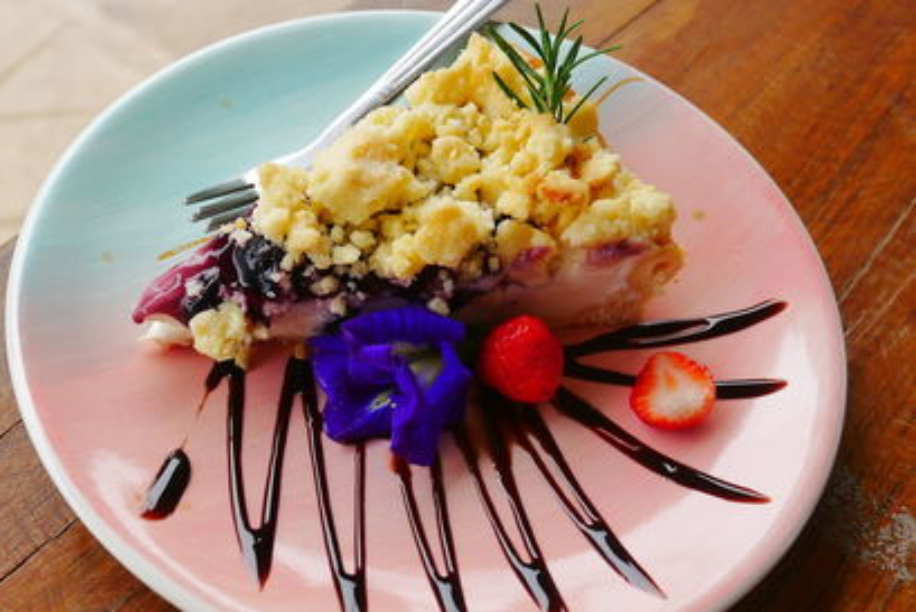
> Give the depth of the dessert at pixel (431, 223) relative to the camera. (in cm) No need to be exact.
Around 35 centimetres.
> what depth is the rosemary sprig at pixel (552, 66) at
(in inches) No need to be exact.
14 inches.
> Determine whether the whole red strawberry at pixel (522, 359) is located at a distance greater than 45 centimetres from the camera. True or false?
False
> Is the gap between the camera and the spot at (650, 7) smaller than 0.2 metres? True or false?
False
